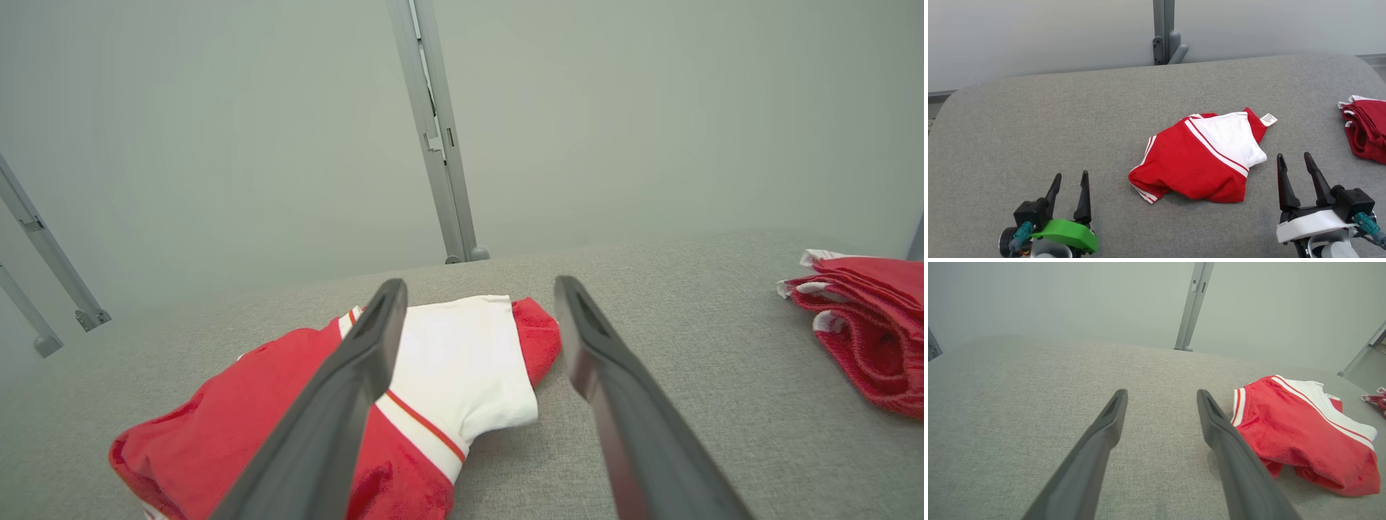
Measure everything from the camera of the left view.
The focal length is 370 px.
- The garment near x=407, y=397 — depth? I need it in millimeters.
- 227mm
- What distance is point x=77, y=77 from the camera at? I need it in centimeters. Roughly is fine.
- 74cm
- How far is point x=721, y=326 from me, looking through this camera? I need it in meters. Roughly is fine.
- 0.29m
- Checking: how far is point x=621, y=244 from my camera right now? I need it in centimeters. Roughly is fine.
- 46cm
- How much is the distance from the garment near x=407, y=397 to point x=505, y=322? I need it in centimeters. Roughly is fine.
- 10cm
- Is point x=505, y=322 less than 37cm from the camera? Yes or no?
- Yes
